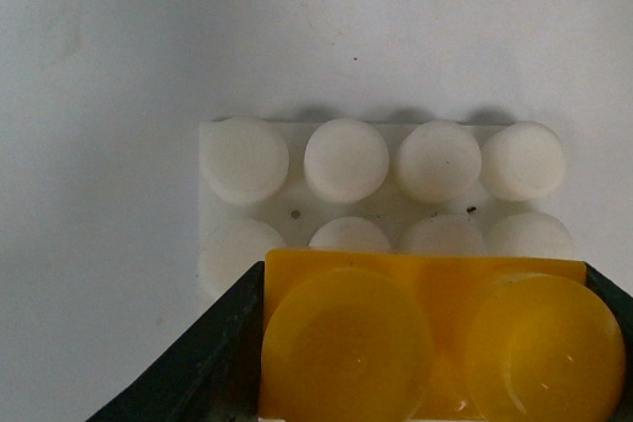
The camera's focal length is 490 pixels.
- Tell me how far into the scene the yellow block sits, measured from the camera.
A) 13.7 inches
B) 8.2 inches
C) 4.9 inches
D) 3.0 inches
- D
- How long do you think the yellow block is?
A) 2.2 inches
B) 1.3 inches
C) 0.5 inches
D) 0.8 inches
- A
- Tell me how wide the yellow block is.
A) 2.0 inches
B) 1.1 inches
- B
